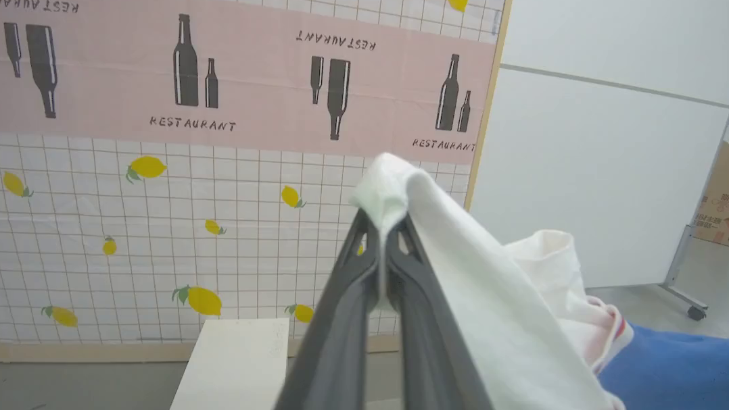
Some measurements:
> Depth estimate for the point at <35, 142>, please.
666 mm
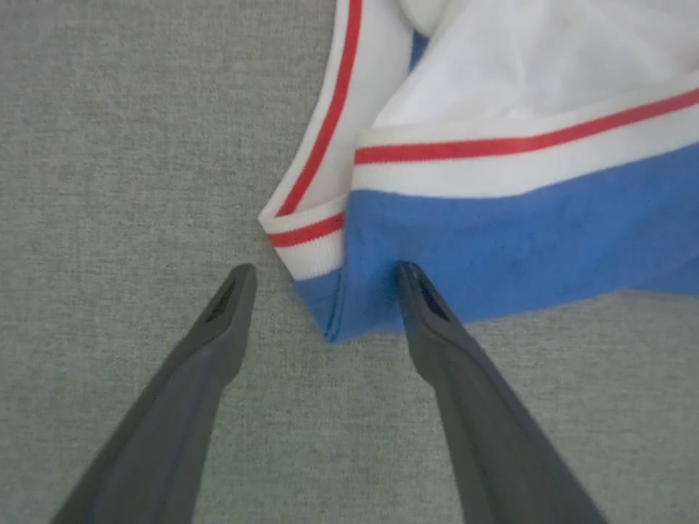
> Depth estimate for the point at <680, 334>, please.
132 mm
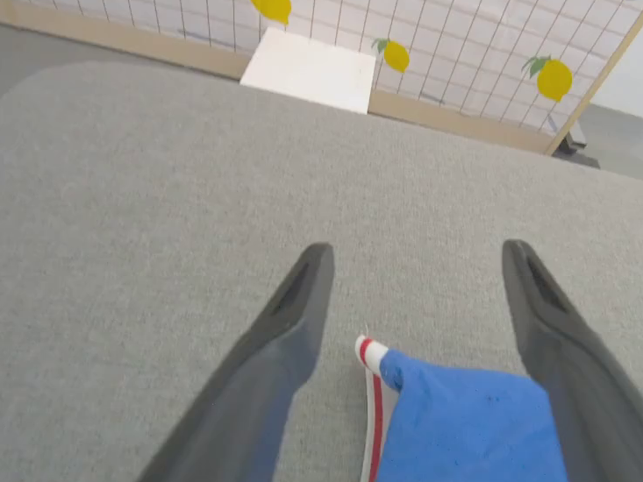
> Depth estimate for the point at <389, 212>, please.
337 mm
